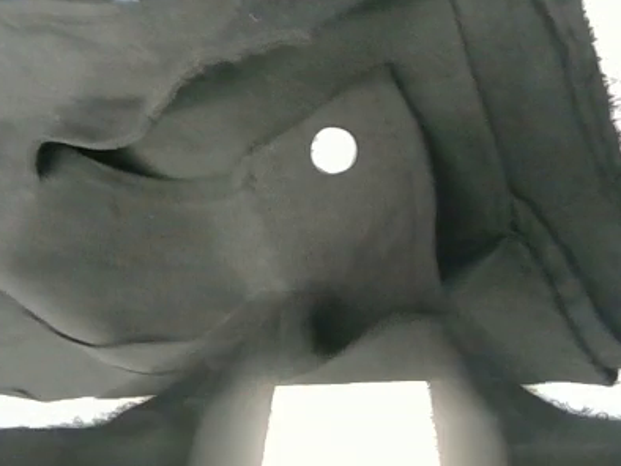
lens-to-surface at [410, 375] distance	21 centimetres
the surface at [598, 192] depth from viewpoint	14 centimetres
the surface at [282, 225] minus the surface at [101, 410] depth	-14 centimetres
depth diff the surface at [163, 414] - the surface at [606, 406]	-11 centimetres
